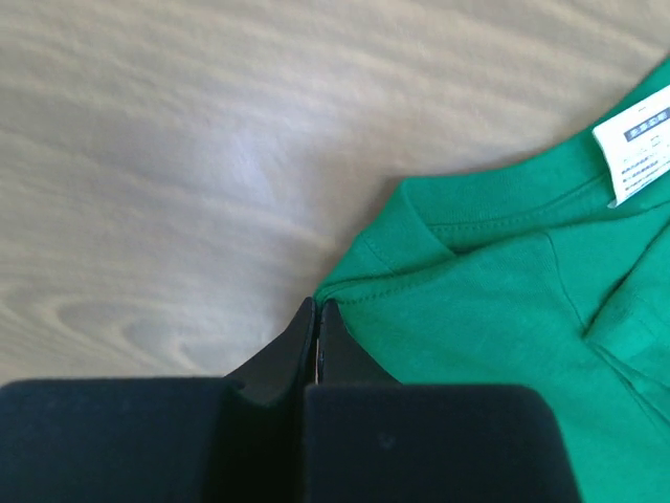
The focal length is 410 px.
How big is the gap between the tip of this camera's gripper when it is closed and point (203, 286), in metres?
0.045

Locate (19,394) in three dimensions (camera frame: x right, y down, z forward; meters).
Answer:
(-0.026, 0.011, 0.034)

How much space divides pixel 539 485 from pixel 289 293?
12.9 centimetres

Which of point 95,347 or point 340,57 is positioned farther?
point 95,347

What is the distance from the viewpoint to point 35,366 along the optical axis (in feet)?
0.525

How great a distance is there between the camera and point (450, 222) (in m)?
0.143

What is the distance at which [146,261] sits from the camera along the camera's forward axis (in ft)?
0.498

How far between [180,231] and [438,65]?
108mm

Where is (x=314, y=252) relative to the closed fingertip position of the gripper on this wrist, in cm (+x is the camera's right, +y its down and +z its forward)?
(-0.2, -2.0, 0.1)

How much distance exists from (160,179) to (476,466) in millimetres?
145

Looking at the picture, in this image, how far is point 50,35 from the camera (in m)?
0.138

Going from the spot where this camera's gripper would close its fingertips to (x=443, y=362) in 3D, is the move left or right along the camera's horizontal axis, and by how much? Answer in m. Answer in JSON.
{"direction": "right", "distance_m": 0.046}

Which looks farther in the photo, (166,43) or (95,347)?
(95,347)

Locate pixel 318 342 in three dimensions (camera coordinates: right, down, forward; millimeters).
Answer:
(-5, 22, 103)

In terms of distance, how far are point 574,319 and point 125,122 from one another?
17.7 cm

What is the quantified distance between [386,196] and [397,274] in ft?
0.092

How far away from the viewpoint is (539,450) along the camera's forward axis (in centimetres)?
3.0

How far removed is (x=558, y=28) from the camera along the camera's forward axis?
13.6cm

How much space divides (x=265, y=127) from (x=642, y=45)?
13.0 centimetres

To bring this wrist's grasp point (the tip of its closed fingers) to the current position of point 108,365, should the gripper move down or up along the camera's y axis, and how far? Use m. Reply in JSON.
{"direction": "down", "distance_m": 0.024}

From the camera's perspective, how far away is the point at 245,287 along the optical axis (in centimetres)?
15.3

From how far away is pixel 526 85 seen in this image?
0.139 metres

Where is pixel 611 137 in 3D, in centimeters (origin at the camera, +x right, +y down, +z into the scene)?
(8.9, -3.9, 13.2)

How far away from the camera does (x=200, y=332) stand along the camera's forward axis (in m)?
0.157

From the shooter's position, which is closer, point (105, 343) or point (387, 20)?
point (387, 20)
